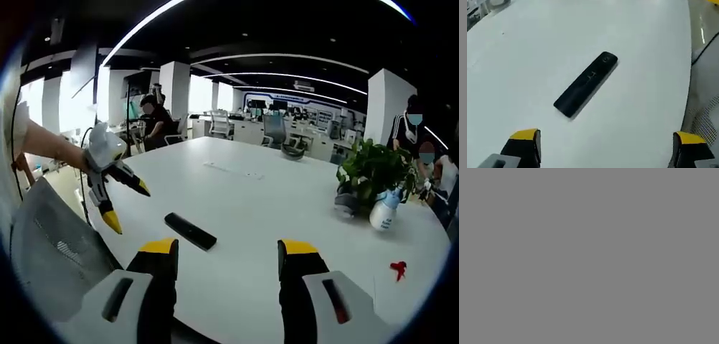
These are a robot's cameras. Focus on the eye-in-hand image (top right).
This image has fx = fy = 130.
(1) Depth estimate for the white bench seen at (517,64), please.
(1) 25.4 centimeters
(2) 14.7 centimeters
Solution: (1) 25.4 centimeters
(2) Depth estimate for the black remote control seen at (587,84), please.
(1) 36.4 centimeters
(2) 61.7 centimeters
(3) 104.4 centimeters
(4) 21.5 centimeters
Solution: (4) 21.5 centimeters
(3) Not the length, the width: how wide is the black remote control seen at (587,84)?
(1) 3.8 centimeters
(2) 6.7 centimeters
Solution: (1) 3.8 centimeters
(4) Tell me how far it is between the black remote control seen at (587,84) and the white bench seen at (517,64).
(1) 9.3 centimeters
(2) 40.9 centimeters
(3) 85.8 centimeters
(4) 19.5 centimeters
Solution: (4) 19.5 centimeters
